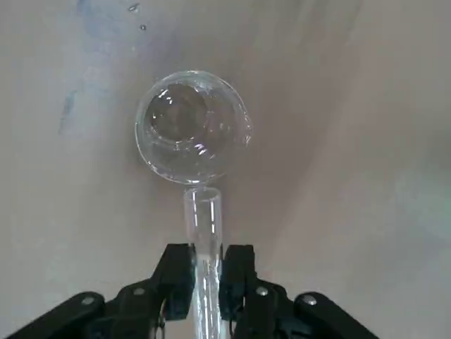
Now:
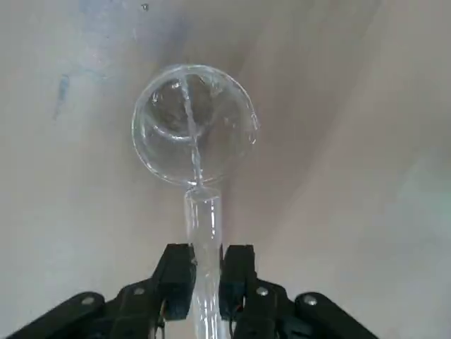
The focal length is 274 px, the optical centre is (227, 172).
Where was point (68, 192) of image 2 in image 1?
[73, 203]
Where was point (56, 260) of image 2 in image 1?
[62, 273]
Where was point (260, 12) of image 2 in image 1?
[246, 26]
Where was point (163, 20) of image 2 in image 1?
[158, 37]
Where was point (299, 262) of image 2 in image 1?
[301, 265]
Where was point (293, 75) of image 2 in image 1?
[281, 82]
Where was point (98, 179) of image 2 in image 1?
[102, 189]
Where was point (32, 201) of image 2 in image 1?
[38, 214]
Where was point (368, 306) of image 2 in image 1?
[375, 309]
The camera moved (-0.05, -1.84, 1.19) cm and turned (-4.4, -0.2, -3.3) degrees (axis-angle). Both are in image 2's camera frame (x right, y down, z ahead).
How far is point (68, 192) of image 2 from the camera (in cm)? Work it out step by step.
Match in image 1: (73, 203)
Lens distortion: small
With the camera's turn undone = (73, 203) rotated by (4.4, 0.2, 3.3) degrees = (74, 173)
Shift in y = 173 − 192 = -19 px
Pixels from centre = 173 − 172 = 1 px
Depth = (focal length × move down − pixels from centre × move ahead) ÷ shift = (274 × (-1.84) − 1 × 1.19) ÷ (-19) = (-504.16 − 1.19) ÷ (-19) = -505.35 ÷ (-19) = 26.6 cm
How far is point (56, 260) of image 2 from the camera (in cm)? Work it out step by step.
Match in image 1: (62, 273)
Lens distortion: small
With the camera's turn undone = (62, 273) rotated by (4.4, 0.2, 3.3) degrees = (62, 240)
Shift in y = 240 − 260 = -20 px
Pixels from centre = 240 − 172 = 68 px
Depth = (focal length × move down − pixels from centre × move ahead) ÷ shift = (274 × (-1.84) − 68 × 1.19) ÷ (-20) = (-504.16 − 80.92) ÷ (-20) = -585.08 ÷ (-20) = 29.3 cm
